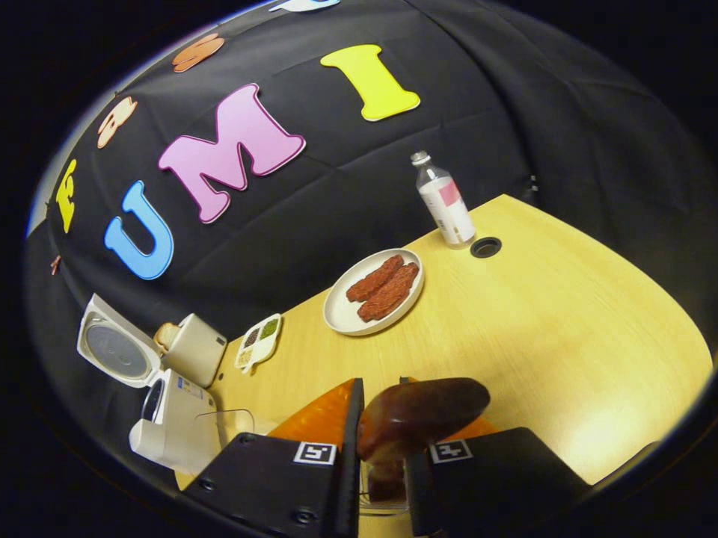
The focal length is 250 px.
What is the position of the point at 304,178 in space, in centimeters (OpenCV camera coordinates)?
(-13.9, -25.2, 54.4)

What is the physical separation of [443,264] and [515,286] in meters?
0.144

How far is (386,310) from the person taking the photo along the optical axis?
357mm

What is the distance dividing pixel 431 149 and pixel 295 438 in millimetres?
666

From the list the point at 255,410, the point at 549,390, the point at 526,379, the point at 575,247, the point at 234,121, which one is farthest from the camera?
the point at 234,121

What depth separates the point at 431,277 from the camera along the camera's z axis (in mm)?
378

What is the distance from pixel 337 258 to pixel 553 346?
557 mm

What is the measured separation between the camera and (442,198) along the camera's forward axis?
0.342m

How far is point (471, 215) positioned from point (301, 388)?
493 mm

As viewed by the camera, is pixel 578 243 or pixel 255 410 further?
pixel 255 410

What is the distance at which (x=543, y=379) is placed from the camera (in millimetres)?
147

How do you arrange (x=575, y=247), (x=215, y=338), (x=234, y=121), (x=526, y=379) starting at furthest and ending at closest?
(x=215, y=338) → (x=234, y=121) → (x=575, y=247) → (x=526, y=379)

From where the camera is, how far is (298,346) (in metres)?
0.438

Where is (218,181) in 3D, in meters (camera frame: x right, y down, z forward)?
(-0.375, -0.258, 0.514)

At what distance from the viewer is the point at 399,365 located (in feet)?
0.901

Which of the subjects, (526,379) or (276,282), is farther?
(276,282)

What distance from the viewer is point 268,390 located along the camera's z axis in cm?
37.3

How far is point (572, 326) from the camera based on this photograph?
0.163 meters

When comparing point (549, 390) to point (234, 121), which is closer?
point (549, 390)

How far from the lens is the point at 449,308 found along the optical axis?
301mm

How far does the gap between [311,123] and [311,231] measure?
0.319 meters

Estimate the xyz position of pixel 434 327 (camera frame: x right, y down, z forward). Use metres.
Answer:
(0.097, 0.086, 0.290)

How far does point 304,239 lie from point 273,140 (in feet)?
1.009
